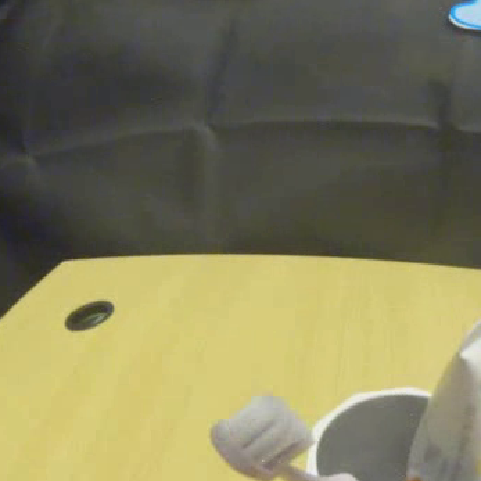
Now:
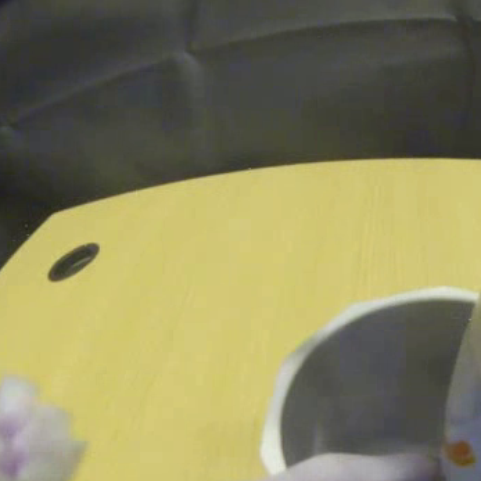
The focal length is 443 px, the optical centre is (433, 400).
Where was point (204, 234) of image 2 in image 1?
[212, 312]
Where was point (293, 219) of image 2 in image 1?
[287, 309]
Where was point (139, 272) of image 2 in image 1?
[152, 338]
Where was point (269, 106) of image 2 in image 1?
[272, 197]
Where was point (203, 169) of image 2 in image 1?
[206, 245]
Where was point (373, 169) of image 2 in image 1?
[354, 268]
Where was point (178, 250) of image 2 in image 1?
[189, 322]
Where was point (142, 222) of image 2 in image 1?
[153, 289]
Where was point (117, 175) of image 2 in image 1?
[127, 235]
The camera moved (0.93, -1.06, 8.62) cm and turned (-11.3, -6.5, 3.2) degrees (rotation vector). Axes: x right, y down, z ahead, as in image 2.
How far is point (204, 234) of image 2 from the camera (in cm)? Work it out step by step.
Same point in image 1: (212, 312)
Lens distortion: too large to triangulate
Depth ≈ 33.4 cm
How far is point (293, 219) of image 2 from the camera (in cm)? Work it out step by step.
Same point in image 1: (287, 309)
Lens distortion: too large to triangulate
Depth ≈ 34.4 cm
